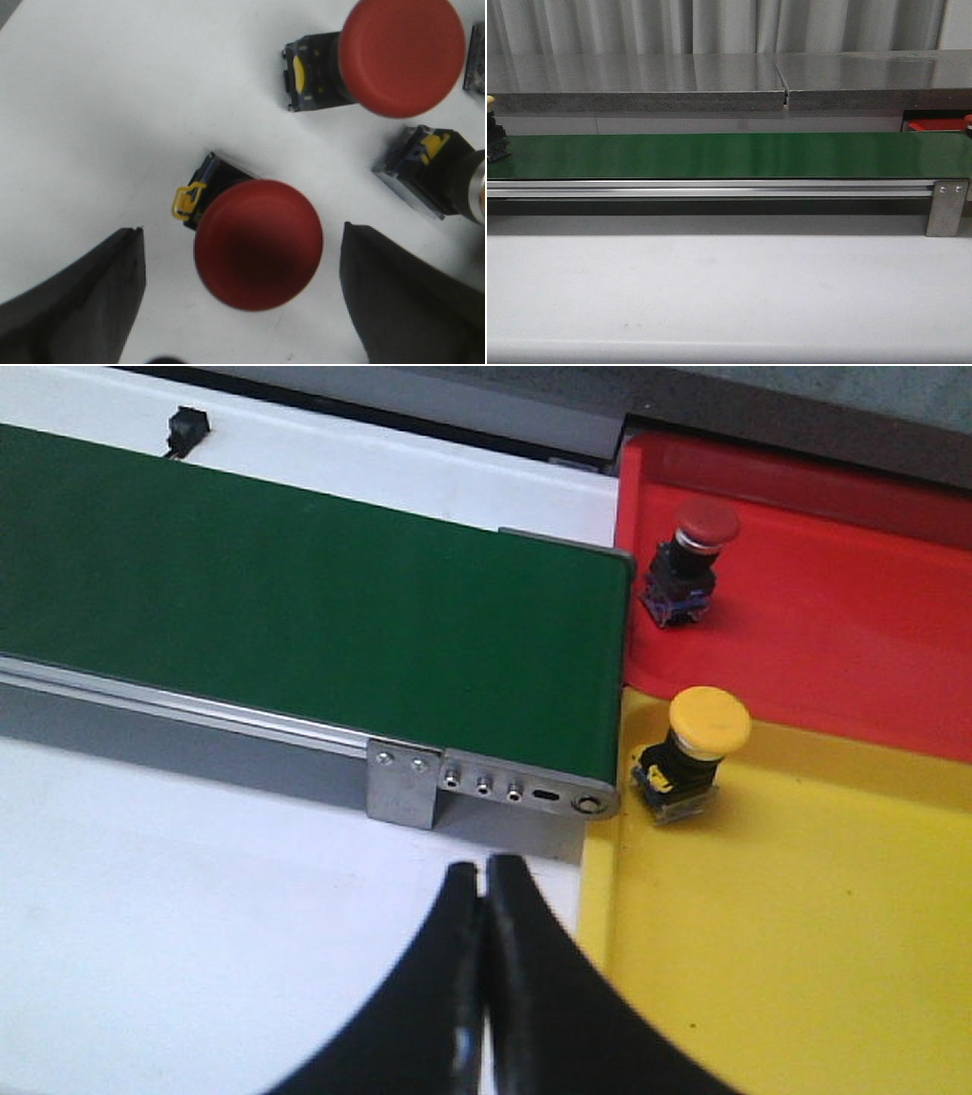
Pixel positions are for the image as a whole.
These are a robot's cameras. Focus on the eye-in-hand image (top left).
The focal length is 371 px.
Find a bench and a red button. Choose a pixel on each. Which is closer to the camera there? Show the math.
Bench: at (114, 114), depth ~ 16.9 cm
Red button: at (257, 244), depth ~ 10.6 cm
Depths: 10.6 < 16.9
Closer: red button
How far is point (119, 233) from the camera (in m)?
0.110
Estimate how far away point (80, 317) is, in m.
0.074
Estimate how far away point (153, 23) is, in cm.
16.7
